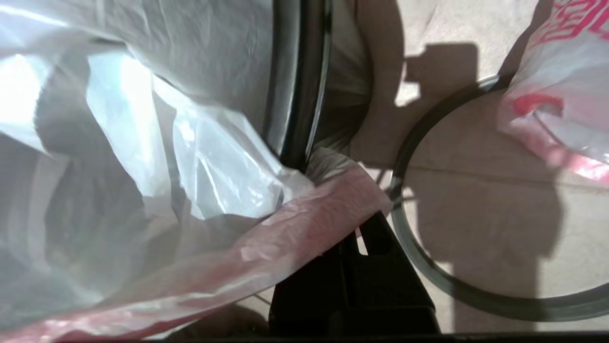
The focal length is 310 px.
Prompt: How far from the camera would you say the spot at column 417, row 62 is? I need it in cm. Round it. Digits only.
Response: 31

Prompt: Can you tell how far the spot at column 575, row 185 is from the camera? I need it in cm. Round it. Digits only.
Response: 27

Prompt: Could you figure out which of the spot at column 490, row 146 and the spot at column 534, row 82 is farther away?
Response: spot at column 490, row 146

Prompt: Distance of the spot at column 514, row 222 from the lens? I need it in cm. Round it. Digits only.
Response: 30

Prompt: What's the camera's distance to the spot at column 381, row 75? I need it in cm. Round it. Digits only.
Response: 32

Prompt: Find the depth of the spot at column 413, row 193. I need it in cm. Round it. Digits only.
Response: 34

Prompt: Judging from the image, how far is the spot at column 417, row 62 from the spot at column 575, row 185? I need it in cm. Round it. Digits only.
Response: 18

